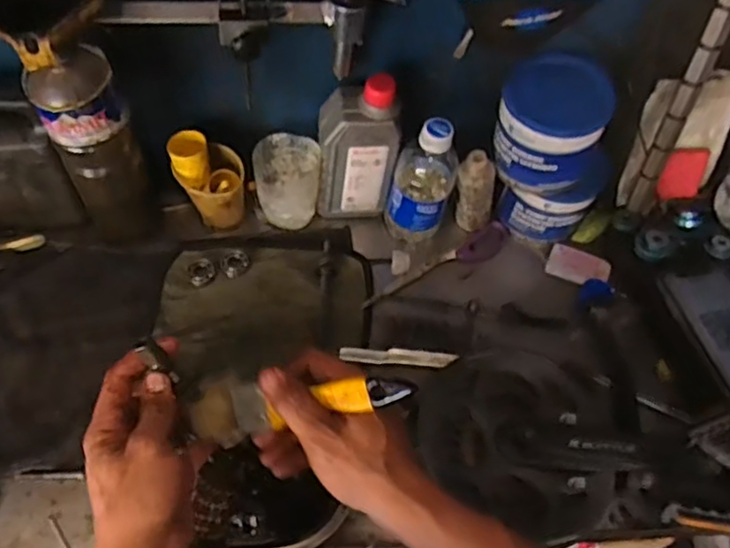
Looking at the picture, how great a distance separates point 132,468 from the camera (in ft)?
1.313

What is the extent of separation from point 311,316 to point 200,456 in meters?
0.238

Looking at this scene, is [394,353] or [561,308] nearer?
[394,353]

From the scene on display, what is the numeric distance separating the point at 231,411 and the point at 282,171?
348 mm

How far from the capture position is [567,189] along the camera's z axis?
706 mm

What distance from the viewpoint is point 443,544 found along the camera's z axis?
0.408m

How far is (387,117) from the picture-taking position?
25.97 inches

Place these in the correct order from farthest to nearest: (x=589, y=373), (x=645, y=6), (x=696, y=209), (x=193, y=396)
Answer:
(x=696, y=209)
(x=589, y=373)
(x=645, y=6)
(x=193, y=396)

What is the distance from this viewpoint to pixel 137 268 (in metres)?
0.713

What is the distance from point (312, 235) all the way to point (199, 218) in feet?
0.435

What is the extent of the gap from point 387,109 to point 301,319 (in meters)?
0.230

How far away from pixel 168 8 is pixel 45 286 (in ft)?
1.048

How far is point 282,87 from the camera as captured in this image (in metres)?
0.682

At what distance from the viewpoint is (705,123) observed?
0.713 meters

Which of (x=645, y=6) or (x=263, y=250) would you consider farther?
(x=263, y=250)

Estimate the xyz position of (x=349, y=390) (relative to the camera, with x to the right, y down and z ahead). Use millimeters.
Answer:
(-11, 76, 434)

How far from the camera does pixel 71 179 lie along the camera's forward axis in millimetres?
634

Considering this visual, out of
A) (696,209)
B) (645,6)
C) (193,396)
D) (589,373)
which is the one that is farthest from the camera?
(696,209)

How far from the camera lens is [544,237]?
0.772 metres

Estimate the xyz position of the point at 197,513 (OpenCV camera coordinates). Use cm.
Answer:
(-14.2, 20.2, 54.9)

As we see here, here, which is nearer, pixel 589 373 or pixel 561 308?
pixel 589 373

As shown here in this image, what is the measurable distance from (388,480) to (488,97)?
0.424 metres

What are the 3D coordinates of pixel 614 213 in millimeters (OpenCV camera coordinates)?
(275, -67, 760)
